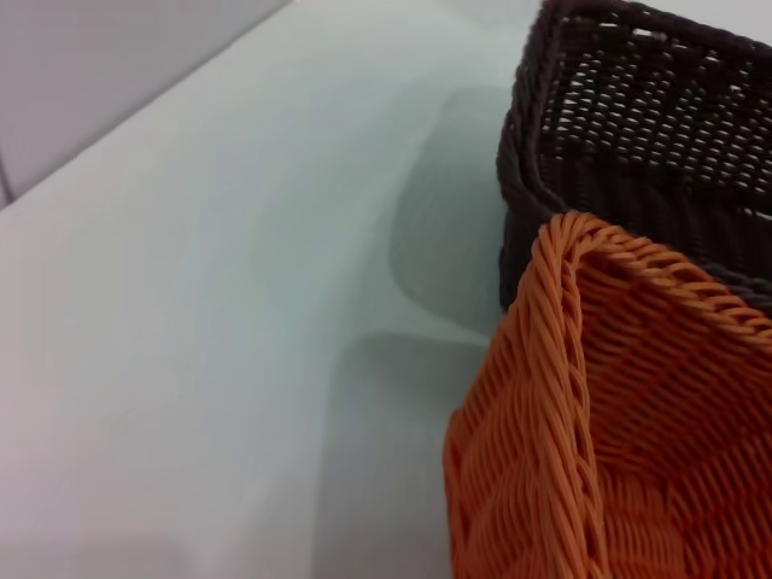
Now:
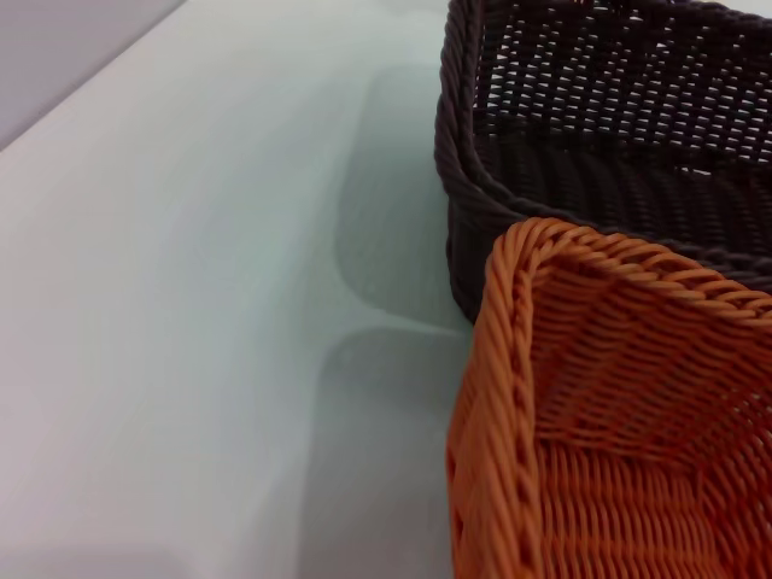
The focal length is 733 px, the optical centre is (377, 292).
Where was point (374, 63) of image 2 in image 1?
[449, 84]
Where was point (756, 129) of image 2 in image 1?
out of view
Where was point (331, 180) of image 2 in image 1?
[402, 183]
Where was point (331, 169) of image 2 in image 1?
[403, 173]
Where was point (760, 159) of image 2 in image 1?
out of view
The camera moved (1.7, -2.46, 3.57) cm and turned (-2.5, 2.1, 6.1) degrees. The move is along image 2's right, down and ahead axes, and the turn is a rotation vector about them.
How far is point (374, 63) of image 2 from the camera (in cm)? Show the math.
Match in image 1: (449, 84)
Lens distortion: small
Without the rotation = (449, 84) rotated by (2.5, -2.1, -6.1) degrees = (398, 44)
Shift in x = 398 − 374 = 24 px
Pixels from centre = 398 − 377 = 21 px
Depth = (focal length × move right − pixels from centre × move ahead) ÷ shift = (733 × 1.7 − 21 × 3.57) ÷ 24 = (1246.1 − 74.97) ÷ 24 = 1171.13 ÷ 24 = 48.8 cm
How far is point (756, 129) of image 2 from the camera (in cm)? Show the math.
Match in image 1: out of view, so can't triangulate
Estimated depth ≈ 49.0 cm
